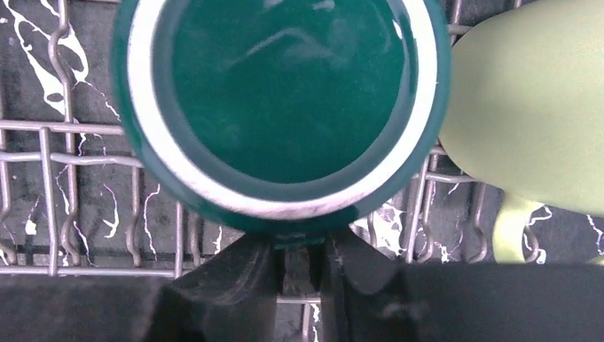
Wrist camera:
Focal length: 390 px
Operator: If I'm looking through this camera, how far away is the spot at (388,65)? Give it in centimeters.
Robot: 10.2 cm from the camera.
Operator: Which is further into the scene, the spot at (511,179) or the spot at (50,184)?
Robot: The spot at (50,184) is more distant.
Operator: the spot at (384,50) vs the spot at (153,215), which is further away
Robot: That's the spot at (153,215).
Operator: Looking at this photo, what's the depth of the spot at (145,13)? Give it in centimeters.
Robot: The camera is 9.2 cm from the spot at (145,13).
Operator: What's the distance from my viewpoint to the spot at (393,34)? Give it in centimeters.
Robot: That's 10.1 cm.
